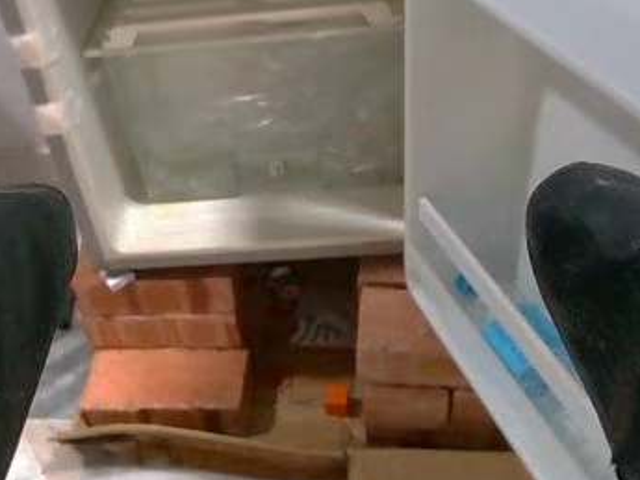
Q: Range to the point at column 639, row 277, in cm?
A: 7.8
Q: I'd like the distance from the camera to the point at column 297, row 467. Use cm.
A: 92.5
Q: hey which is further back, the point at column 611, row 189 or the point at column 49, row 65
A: point at column 49, row 65
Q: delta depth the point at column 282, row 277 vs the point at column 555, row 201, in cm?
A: 102.3
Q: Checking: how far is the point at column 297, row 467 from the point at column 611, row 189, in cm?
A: 87.7
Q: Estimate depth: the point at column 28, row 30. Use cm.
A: 69.6
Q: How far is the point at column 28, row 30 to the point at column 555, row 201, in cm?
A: 70.0
